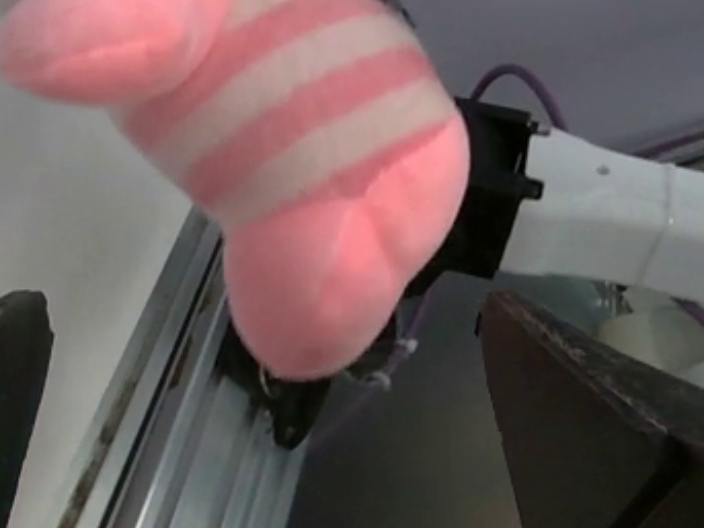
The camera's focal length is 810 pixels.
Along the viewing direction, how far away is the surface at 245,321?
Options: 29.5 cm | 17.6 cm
17.6 cm
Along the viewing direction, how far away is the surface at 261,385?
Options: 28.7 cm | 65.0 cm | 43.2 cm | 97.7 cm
43.2 cm
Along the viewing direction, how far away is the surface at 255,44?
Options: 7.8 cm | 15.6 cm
15.6 cm
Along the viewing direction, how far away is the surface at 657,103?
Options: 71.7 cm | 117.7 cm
71.7 cm
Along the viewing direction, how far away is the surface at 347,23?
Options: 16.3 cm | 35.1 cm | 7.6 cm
16.3 cm
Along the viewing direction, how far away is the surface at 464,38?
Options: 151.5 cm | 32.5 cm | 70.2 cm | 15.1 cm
70.2 cm
